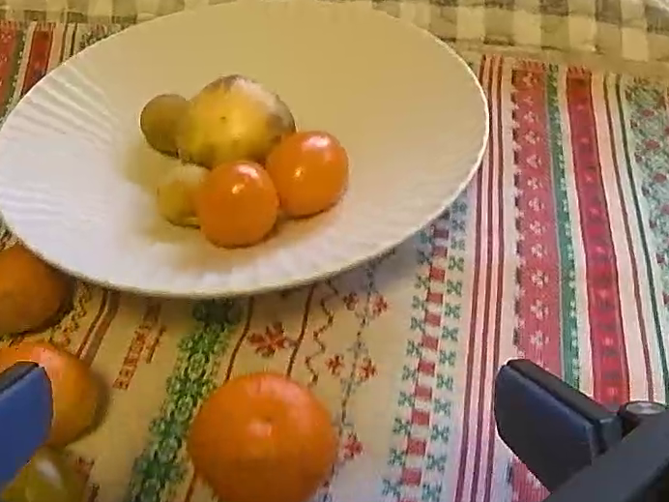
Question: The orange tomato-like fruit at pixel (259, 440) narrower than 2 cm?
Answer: no

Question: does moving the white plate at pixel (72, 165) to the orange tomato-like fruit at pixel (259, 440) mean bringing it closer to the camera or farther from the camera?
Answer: closer

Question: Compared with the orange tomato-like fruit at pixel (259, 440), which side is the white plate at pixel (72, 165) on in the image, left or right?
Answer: left

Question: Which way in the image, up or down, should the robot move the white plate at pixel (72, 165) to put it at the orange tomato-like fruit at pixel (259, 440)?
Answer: down

